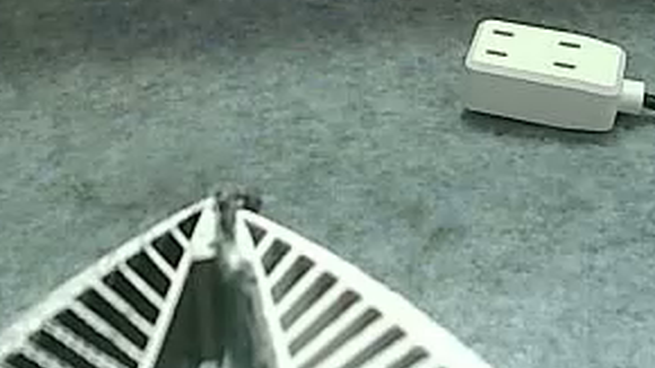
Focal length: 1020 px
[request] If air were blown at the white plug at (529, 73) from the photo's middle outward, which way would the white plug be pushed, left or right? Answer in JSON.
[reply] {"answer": "right"}
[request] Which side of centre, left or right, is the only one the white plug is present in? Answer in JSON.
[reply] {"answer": "right"}
